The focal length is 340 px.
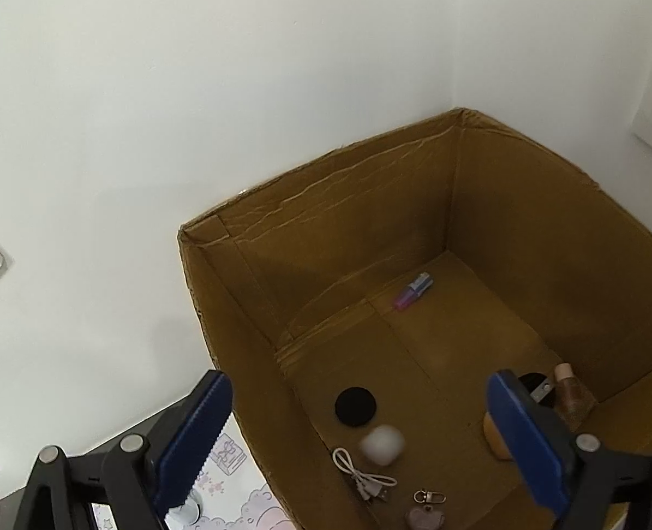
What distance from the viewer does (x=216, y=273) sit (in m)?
0.259

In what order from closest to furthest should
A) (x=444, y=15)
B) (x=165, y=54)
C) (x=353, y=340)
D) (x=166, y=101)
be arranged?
(x=165, y=54) < (x=166, y=101) < (x=444, y=15) < (x=353, y=340)

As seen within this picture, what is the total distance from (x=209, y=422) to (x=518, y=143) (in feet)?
0.916

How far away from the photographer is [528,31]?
18.2cm

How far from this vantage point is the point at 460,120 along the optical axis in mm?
272

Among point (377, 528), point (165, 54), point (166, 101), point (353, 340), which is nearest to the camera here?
point (165, 54)

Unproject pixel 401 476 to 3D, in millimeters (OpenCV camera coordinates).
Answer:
(68, 202, 269)

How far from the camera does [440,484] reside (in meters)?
0.256

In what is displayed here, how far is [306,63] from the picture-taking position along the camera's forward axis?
0.634 feet

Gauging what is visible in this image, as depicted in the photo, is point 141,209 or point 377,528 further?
point 377,528

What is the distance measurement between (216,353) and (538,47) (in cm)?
31.5

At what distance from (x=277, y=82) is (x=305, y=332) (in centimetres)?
26.8

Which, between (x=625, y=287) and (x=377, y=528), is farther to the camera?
(x=377, y=528)

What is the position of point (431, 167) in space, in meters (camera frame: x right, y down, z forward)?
(0.098, -0.093, 0.299)

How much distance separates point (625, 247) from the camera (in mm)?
172

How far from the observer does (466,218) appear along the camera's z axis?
13.52 inches

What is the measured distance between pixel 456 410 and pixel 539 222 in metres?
0.199

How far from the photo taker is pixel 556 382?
274 millimetres

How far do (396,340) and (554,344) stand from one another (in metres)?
0.180

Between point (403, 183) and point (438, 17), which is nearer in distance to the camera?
point (438, 17)

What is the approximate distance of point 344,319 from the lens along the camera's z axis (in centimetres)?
38.3

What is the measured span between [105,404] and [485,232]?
0.470 m

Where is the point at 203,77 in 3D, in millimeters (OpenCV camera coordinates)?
(-75, -111, 169)
